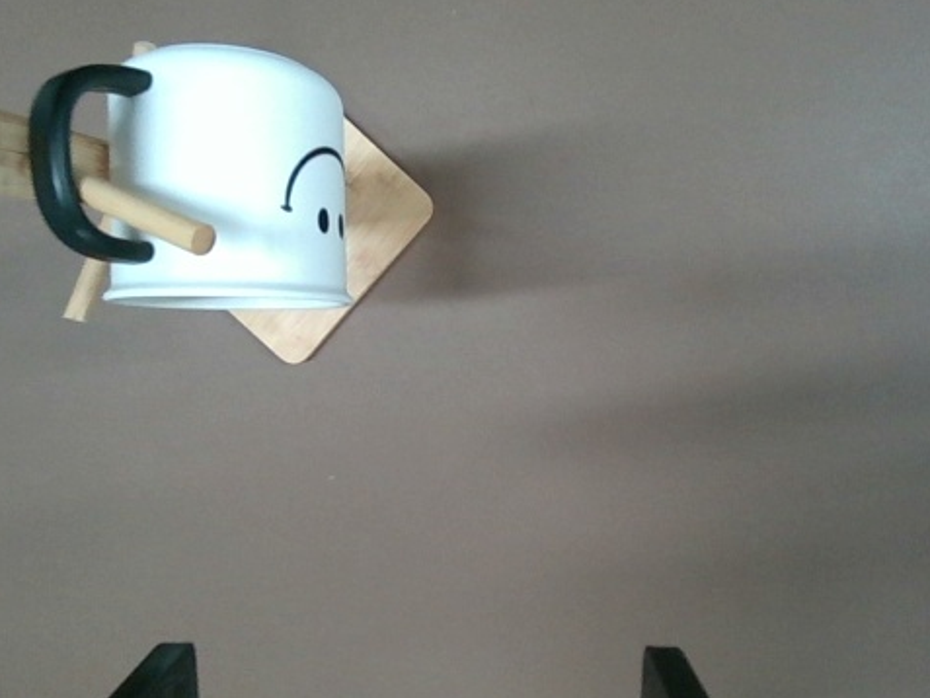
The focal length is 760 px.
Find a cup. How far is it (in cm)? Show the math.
Position in the image: (225, 135)
Edge pixels: (35, 184), (343, 172)
Span in pixels = √((343 − 35)² + (184 − 172)²) = 308 px
True span ≈ 10.8 cm
Distance = focal length × true span / span in pixels = 760 × 10.8 / 308 = 26.6 cm
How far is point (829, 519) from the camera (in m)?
0.555
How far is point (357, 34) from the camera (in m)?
0.525
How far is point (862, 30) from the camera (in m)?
0.497
